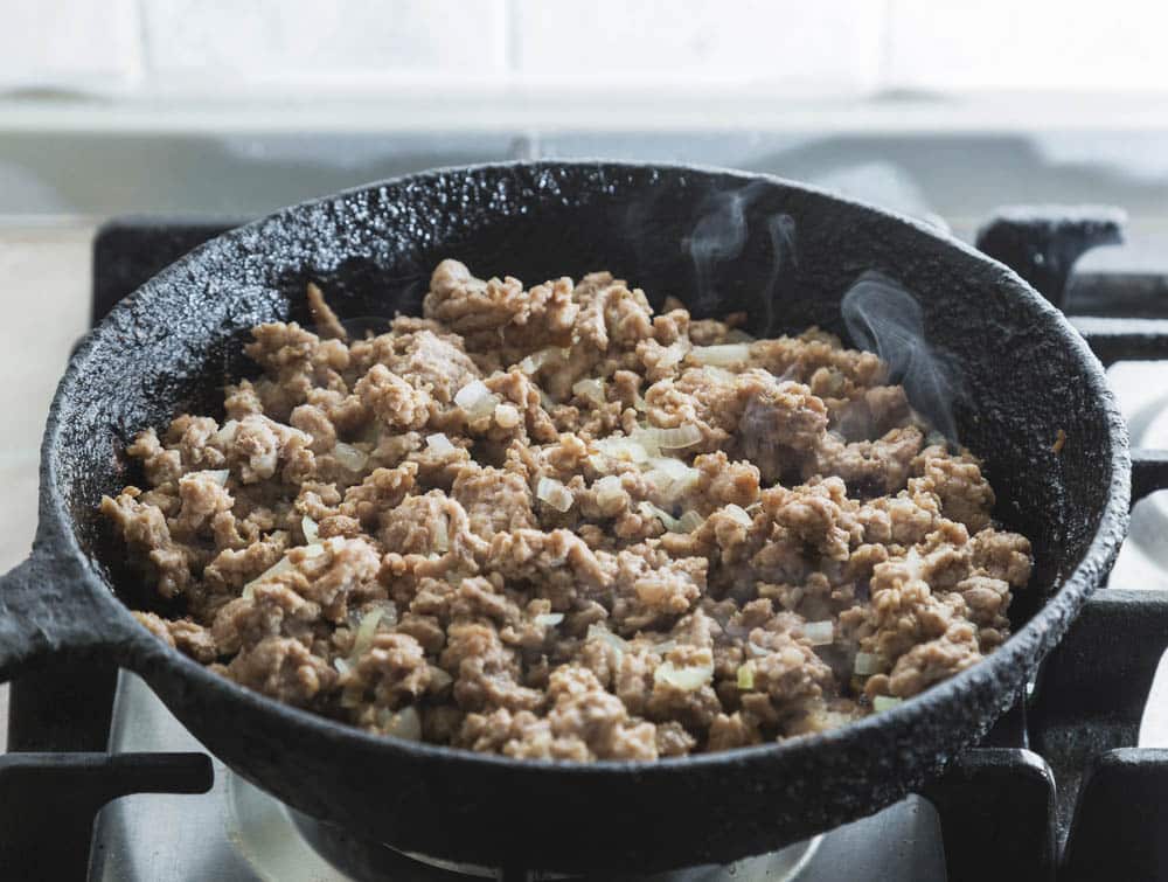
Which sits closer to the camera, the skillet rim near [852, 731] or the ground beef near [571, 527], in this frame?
skillet rim
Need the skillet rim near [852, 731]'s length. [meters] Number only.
0.242
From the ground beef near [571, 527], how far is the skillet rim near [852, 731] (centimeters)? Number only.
11.7
